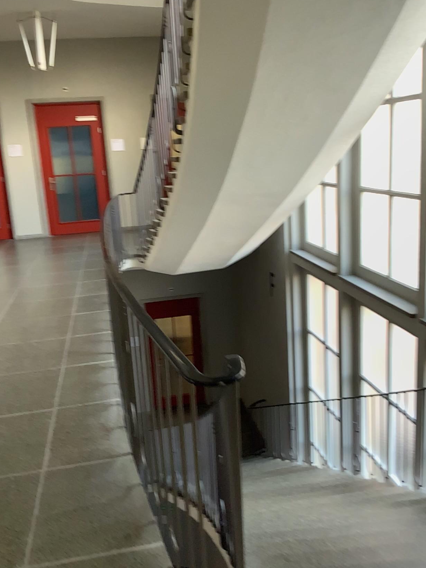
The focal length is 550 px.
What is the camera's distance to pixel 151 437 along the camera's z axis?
6.84 feet

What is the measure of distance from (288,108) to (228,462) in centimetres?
297

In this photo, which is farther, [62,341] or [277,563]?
[62,341]

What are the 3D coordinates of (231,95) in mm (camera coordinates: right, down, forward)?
(125, -1304, 3774)

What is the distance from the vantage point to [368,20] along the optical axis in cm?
314

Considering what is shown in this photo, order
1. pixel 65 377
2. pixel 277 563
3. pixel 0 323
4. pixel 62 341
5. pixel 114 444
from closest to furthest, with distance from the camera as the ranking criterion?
pixel 277 563 < pixel 114 444 < pixel 65 377 < pixel 62 341 < pixel 0 323

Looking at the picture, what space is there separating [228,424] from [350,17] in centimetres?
253

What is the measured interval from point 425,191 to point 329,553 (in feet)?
9.40

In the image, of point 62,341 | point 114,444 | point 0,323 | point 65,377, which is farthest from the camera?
point 0,323

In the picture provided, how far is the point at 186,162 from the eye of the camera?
4692mm

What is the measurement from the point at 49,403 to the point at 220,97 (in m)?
2.33

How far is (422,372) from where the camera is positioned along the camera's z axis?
184 inches

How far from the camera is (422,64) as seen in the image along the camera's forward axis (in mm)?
4290

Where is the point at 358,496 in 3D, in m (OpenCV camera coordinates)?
(1.11, 1.63, 4.29)

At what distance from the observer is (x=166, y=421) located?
1.90 meters

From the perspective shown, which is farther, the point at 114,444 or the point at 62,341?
the point at 62,341

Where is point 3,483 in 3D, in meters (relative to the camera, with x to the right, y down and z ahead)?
(-0.99, 0.95, 2.65)

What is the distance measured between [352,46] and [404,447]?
322cm

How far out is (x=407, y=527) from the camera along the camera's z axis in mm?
3036

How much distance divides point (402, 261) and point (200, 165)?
199 cm

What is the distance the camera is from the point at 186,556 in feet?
5.73

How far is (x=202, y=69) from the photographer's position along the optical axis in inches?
145

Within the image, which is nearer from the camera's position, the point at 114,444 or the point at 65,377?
the point at 114,444
